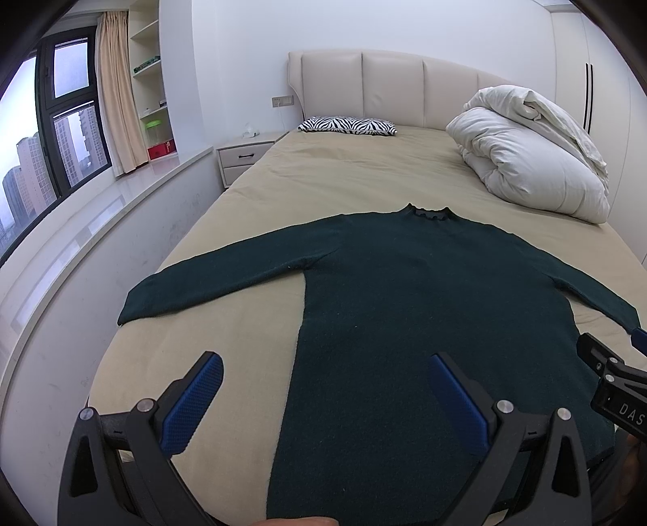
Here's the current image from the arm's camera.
Q1. Which one is closer up, the zebra-print pillow at (x=348, y=124) or the dark green long-sleeved sweater at (x=404, y=308)?
A1. The dark green long-sleeved sweater

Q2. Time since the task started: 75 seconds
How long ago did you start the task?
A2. I started the task 75 seconds ago.

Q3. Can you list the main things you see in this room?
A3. Bed, sweater, duvet, pillow, nightstand, window, curtain, shelves, wardrobe

Q4. Between the zebra-print pillow at (x=348, y=124) and the nightstand at (x=243, y=156), how far is it, in centimetres?
A4. 79.4 cm

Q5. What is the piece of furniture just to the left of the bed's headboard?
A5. A nightstand

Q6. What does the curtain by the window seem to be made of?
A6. Fabric

